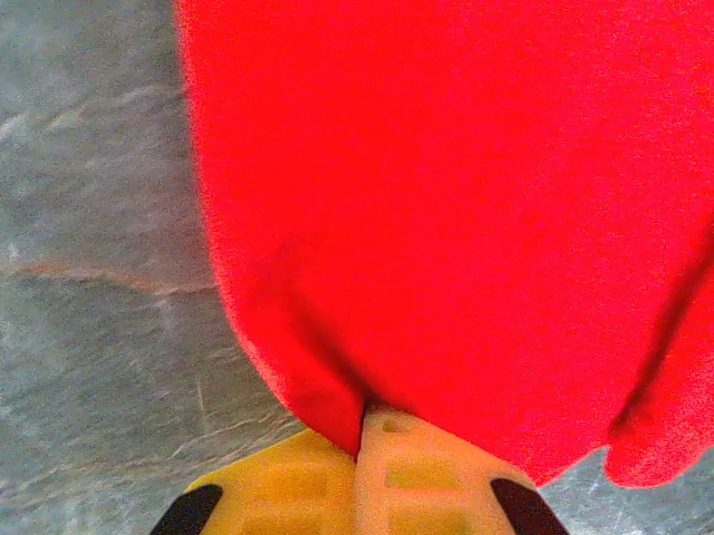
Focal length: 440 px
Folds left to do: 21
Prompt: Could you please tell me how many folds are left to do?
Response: There are 21 folds left to do.

Prompt: Distance of the spot at (629, 493) from the lens in cm? Answer in JSON.
Response: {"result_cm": 16.2}

Prompt: Find the depth of the spot at (54, 371). In cm, please. Answer in JSON.
Response: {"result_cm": 7.1}

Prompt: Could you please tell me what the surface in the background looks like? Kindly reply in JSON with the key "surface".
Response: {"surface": "grey, stone-like with pale veins"}

Prompt: depth of the point at (469, 200)
In cm, please. Answer in JSON.
Response: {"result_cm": 8.2}

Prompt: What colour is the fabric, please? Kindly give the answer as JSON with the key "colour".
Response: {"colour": "red"}

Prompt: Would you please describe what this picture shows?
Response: A gripper's two fingers are closed at the edge of a piece of bright fabric that lies on a stone-like surface.

Prompt: Find the distance between the spot at (426, 134) and the camera. In cm, please. Answer in JSON.
Response: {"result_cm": 7.4}

